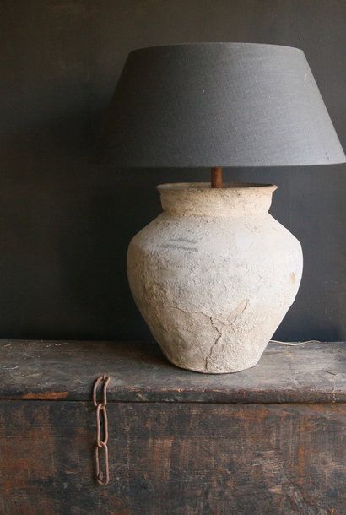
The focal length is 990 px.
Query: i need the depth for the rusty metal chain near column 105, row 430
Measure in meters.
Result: 1.724 meters.
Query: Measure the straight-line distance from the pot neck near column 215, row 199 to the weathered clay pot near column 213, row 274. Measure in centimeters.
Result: 14.3 centimeters.
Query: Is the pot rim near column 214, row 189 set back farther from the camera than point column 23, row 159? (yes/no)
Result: No.
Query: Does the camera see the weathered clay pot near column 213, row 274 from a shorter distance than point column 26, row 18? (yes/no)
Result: Yes.
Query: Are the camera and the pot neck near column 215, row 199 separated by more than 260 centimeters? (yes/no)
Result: No.
